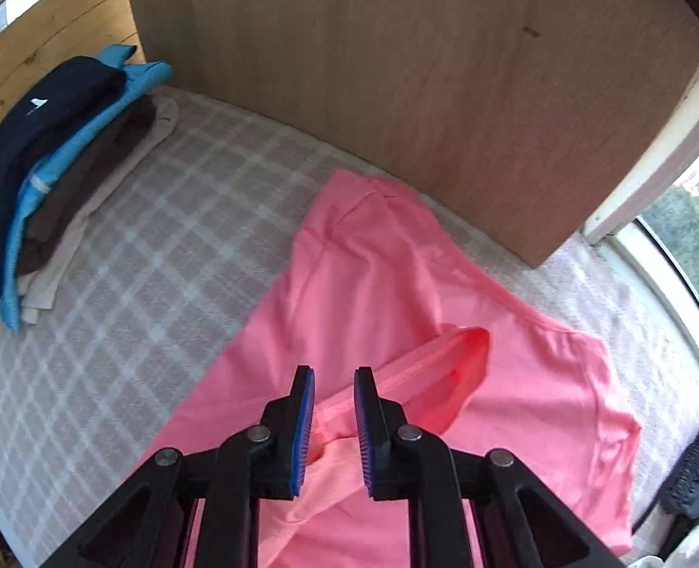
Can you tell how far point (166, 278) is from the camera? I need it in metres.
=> 0.213 metres, roughly.
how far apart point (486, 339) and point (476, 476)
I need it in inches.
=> I'd say 5.1 inches.
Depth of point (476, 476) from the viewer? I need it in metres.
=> 0.064 metres from the camera.
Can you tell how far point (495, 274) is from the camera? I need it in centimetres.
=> 21.9 centimetres.
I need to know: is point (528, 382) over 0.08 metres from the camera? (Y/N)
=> Y.
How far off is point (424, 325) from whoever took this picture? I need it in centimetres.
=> Approximately 19.7 centimetres.
